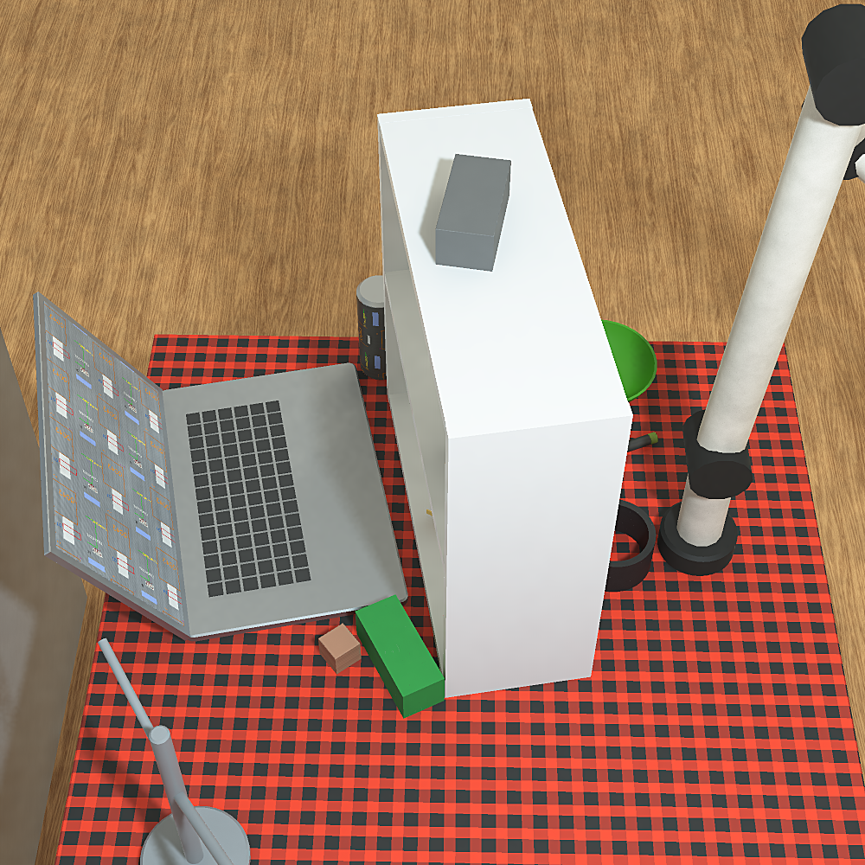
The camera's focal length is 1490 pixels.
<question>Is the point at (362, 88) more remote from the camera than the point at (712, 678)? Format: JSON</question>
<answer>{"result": true}</answer>
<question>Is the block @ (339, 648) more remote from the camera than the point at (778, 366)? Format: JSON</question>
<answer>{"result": false}</answer>
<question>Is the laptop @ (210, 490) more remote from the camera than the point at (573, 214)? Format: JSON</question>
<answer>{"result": false}</answer>
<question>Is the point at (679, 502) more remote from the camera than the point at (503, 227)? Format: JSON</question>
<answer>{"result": true}</answer>
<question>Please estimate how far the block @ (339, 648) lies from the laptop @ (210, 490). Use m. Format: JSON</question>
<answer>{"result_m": 0.27}</answer>
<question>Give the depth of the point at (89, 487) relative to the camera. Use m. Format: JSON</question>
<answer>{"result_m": 1.53}</answer>
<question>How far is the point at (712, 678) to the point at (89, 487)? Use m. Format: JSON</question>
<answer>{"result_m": 0.68}</answer>
